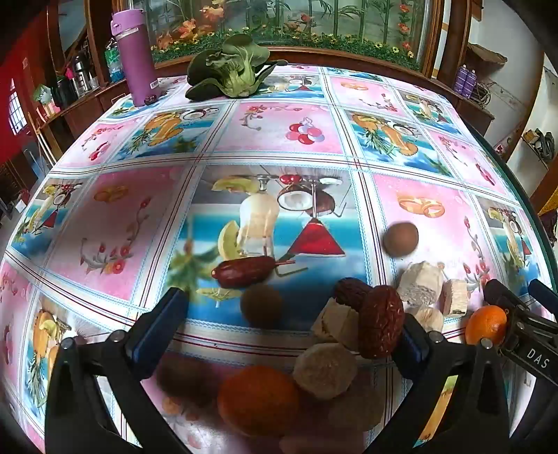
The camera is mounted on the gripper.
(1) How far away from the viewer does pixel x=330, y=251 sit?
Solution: In camera coordinates, pixel x=330, y=251 has a depth of 125mm.
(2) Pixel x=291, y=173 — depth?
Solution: The scene depth at pixel x=291, y=173 is 163mm.
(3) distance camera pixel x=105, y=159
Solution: From the viewpoint of this photo, pixel x=105, y=159 is 194mm away.
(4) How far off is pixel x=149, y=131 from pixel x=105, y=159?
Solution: As the crow flies, pixel x=105, y=159 to pixel x=149, y=131 is 69mm.
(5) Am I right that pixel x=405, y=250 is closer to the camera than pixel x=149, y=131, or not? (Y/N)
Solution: Y
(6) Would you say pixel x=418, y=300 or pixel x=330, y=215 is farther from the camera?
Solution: Comparing how far pixel x=418, y=300 and pixel x=330, y=215 are from the camera, the farther is pixel x=330, y=215.
